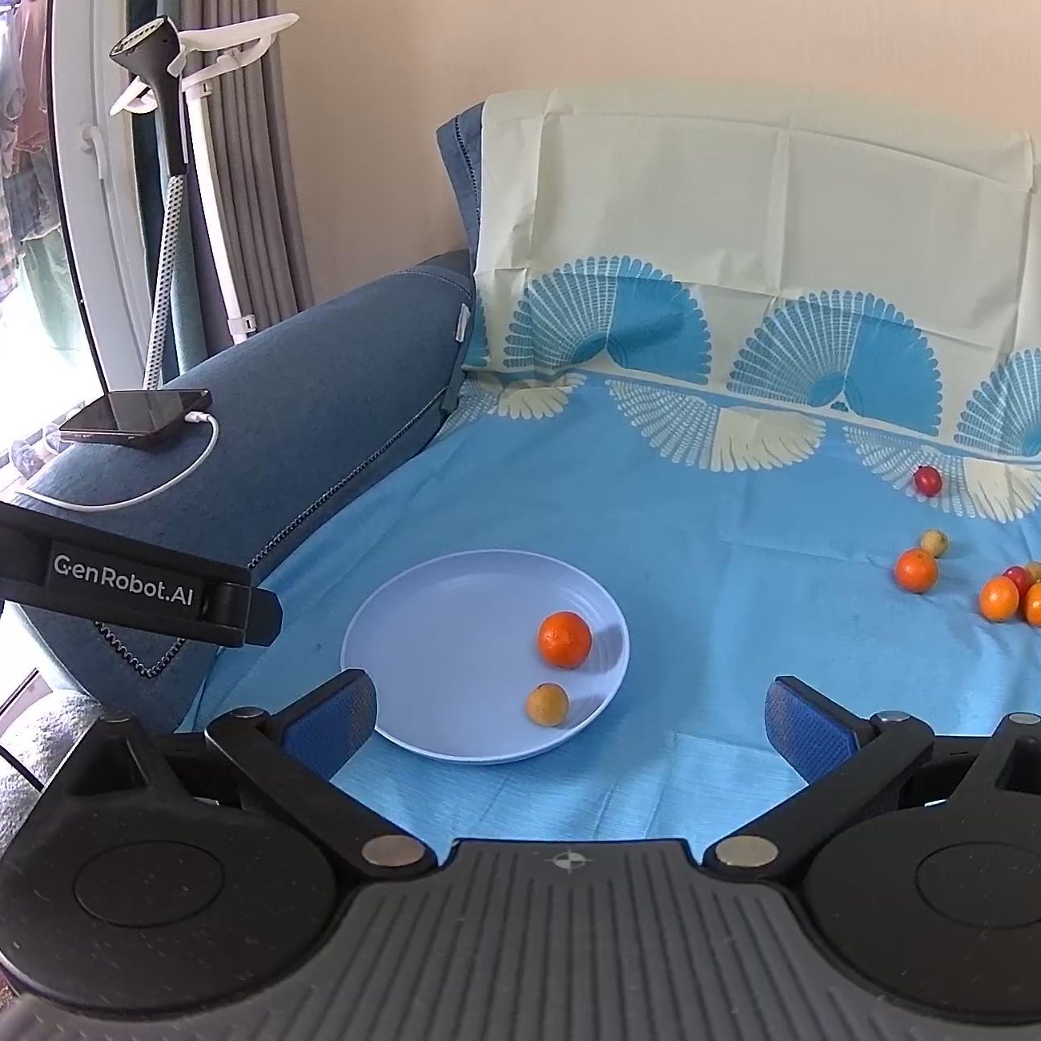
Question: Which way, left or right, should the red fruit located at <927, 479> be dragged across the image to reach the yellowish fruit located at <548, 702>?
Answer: Left

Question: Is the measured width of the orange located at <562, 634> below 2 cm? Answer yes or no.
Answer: No

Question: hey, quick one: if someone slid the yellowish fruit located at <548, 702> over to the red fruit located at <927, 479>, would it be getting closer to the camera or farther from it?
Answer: Farther

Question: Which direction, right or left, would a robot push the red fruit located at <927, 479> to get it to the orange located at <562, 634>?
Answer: Left

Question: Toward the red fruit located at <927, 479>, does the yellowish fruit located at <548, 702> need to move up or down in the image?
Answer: Up

